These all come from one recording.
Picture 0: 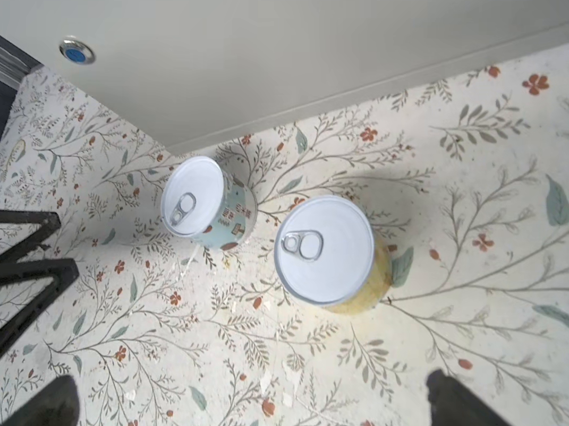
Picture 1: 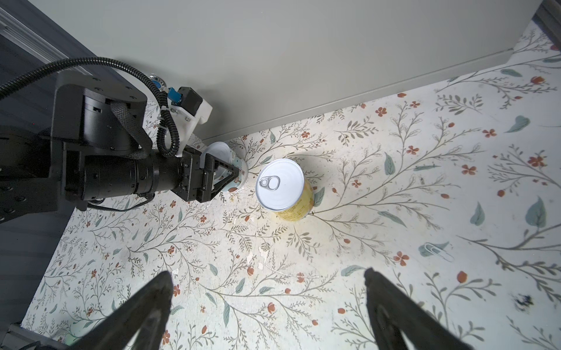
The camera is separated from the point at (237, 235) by 34 cm.
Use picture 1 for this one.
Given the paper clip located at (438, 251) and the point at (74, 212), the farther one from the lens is the point at (74, 212).
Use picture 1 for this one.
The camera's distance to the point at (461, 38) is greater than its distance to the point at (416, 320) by 19 cm.
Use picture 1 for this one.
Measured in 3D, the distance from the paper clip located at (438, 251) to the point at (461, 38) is 25 cm.
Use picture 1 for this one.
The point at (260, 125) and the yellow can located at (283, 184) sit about 17 cm from each other.
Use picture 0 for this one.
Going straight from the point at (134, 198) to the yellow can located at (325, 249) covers 31 cm.
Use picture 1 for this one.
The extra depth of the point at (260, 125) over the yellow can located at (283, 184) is 13 cm.
